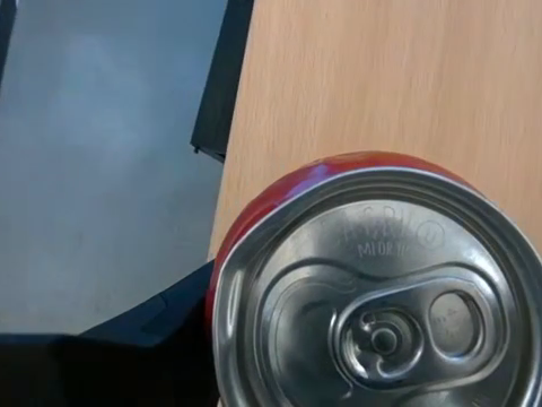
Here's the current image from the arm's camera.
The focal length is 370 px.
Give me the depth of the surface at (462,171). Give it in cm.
Approx. 17.4 centimeters.
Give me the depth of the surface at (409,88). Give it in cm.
Approx. 18.3 centimeters.
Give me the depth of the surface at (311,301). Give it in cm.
Approx. 7.0 centimeters.
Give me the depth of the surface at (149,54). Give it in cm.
Approx. 125.7 centimeters.
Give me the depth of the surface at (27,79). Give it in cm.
Approx. 134.1 centimeters.
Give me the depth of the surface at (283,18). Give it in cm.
Approx. 19.9 centimeters.
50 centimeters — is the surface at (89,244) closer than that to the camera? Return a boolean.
False
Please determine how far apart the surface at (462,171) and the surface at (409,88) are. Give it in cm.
Approx. 5.0 centimeters.
